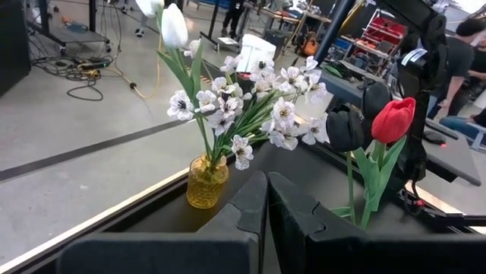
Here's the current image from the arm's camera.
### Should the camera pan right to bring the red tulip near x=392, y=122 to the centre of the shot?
yes

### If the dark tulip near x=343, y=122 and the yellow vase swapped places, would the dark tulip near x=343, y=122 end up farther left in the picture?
yes

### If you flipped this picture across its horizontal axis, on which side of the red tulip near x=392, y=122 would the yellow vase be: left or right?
left

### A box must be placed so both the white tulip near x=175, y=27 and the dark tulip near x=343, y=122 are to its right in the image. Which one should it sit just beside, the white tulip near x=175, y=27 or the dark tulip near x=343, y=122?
the white tulip

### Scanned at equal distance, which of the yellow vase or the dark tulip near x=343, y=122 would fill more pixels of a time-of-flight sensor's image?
the yellow vase

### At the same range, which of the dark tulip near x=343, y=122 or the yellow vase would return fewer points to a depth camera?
the dark tulip

